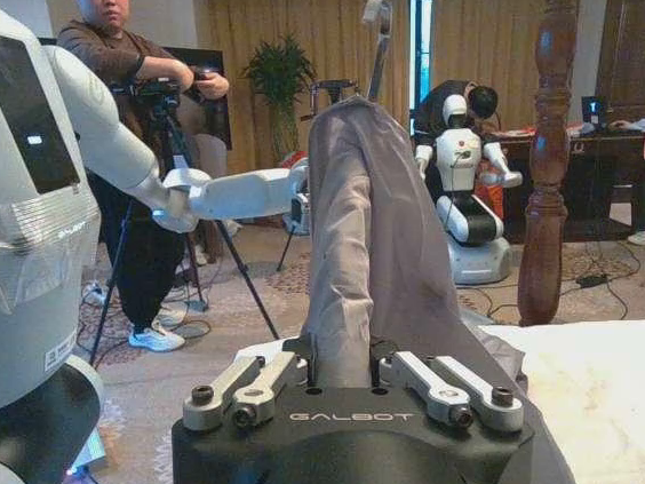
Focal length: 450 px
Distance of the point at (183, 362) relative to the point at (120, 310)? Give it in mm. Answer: 785
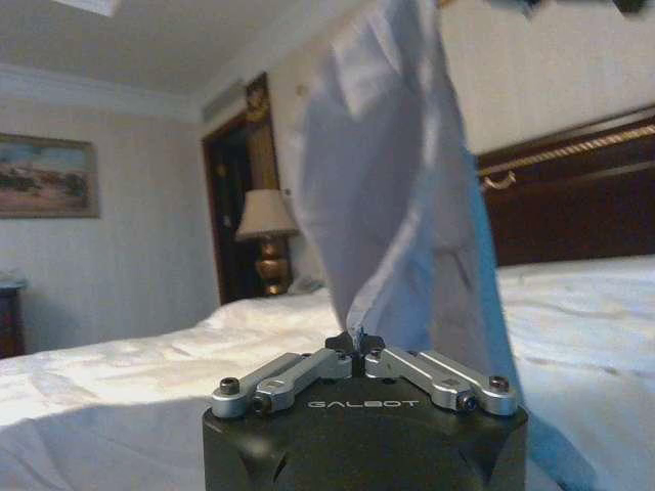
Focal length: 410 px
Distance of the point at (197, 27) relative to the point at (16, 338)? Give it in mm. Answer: 2344
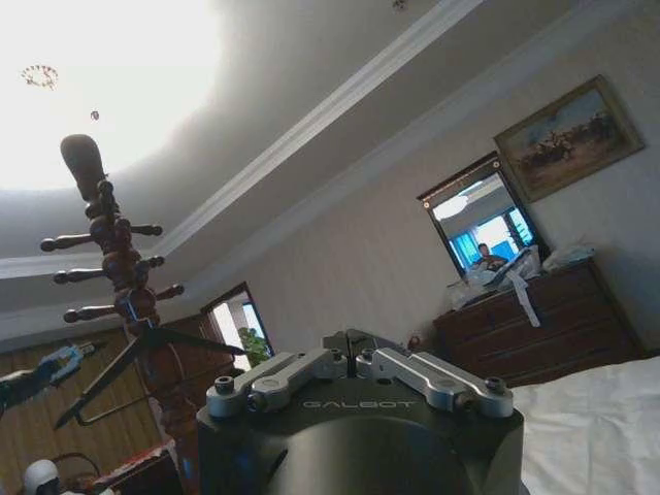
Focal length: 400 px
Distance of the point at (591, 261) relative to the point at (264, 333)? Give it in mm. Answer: 3435
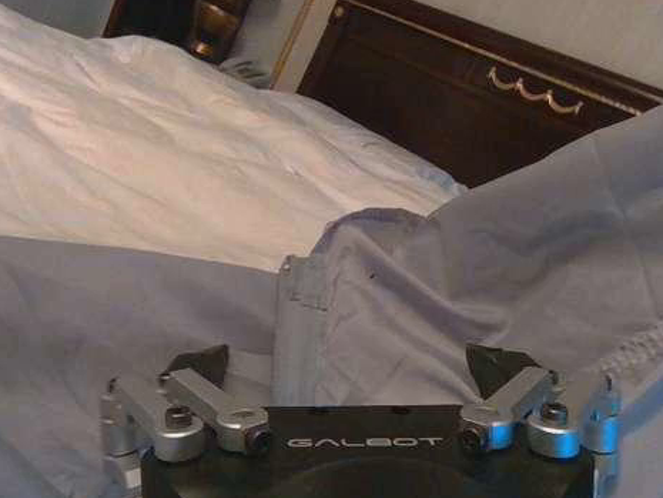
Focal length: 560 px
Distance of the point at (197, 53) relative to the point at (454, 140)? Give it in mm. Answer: 1291
